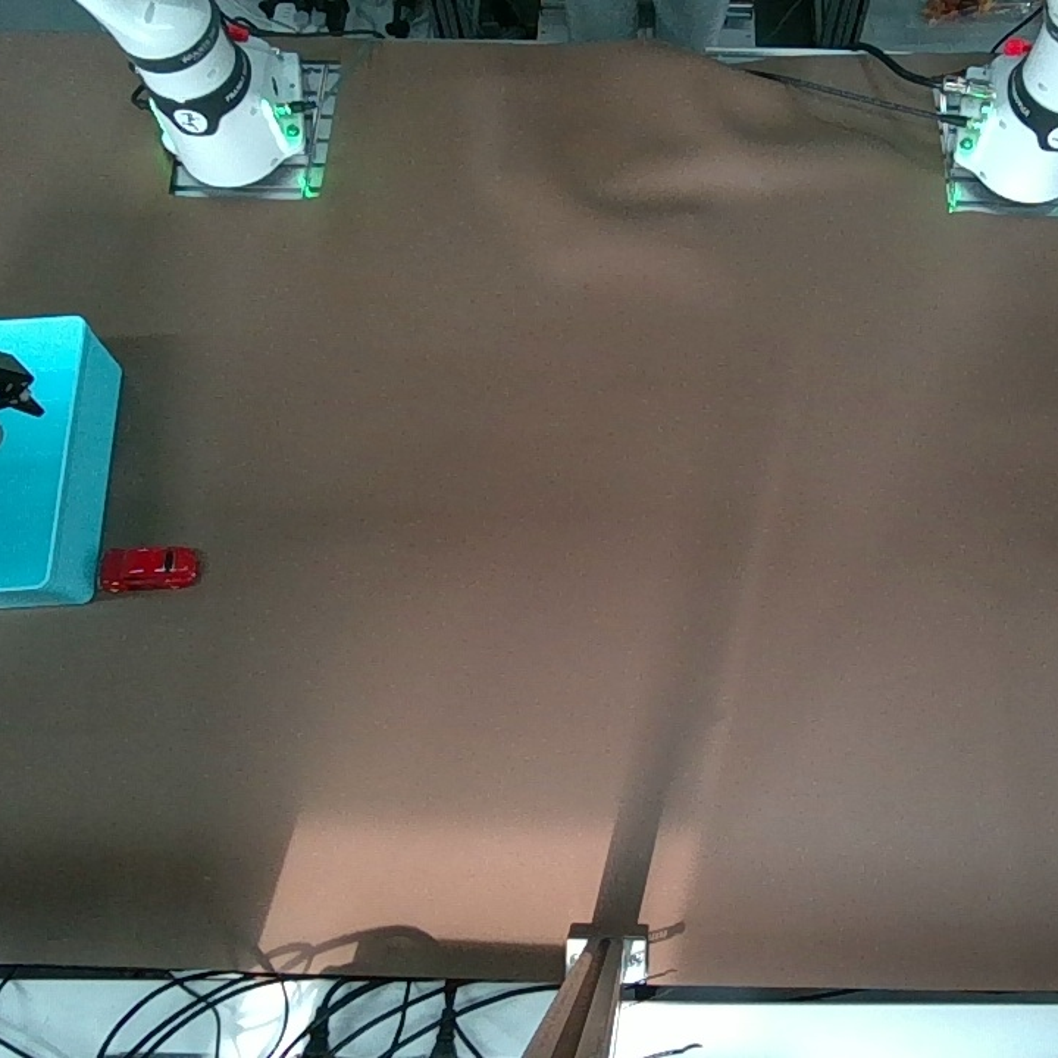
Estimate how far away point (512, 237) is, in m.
1.23
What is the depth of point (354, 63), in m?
1.31
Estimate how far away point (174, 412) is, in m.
1.16
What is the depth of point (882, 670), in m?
1.05
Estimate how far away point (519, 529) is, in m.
1.10
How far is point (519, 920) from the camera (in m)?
0.97
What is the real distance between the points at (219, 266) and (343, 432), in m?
0.29
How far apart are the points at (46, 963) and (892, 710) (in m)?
0.91
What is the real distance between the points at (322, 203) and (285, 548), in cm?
46.4
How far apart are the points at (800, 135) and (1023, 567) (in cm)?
62.4
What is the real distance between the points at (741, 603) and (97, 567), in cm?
71.9
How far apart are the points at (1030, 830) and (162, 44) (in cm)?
126.0
